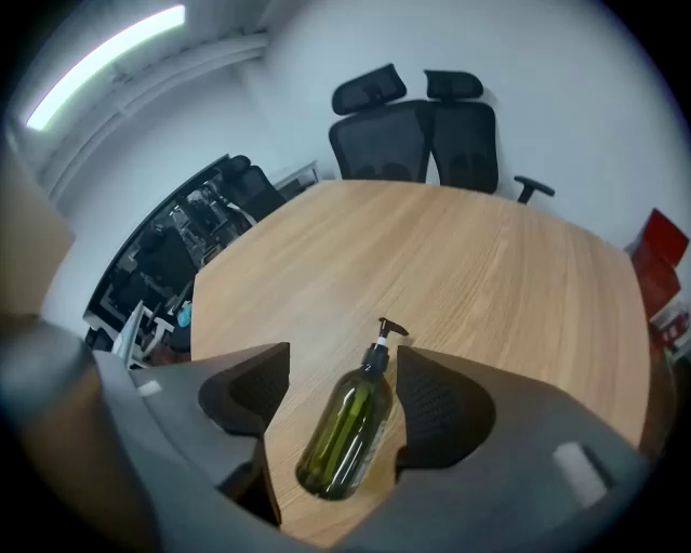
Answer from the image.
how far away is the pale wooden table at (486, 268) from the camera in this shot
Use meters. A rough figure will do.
0.17 meters.
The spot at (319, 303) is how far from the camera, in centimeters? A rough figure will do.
24 centimeters.
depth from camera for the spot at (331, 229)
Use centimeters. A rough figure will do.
35 centimeters.
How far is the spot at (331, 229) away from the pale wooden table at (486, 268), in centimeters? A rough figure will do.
30 centimeters.
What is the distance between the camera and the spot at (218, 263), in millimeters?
476 millimeters.
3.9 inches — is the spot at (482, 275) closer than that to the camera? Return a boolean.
False
